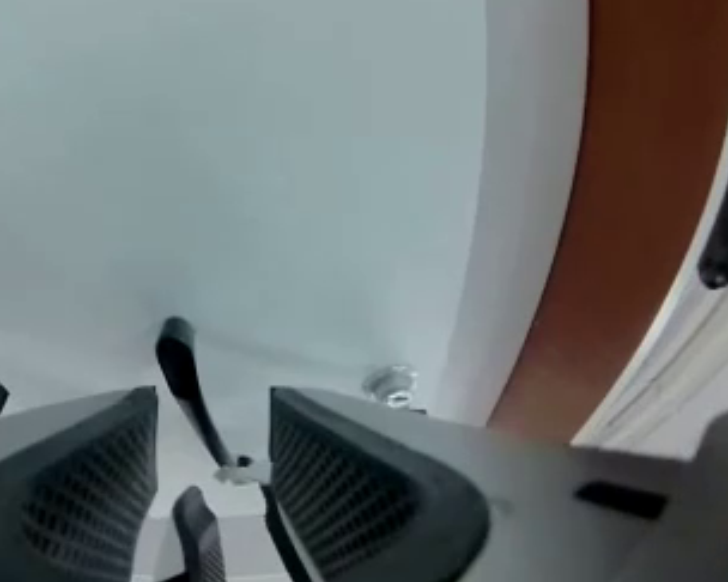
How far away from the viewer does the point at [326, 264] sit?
10.2 centimetres
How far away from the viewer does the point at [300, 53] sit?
6.6 centimetres
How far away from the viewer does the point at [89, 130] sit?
5.9 centimetres
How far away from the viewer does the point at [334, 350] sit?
12.6 centimetres
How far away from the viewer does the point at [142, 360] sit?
10.6 centimetres
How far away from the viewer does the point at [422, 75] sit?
7.7 centimetres
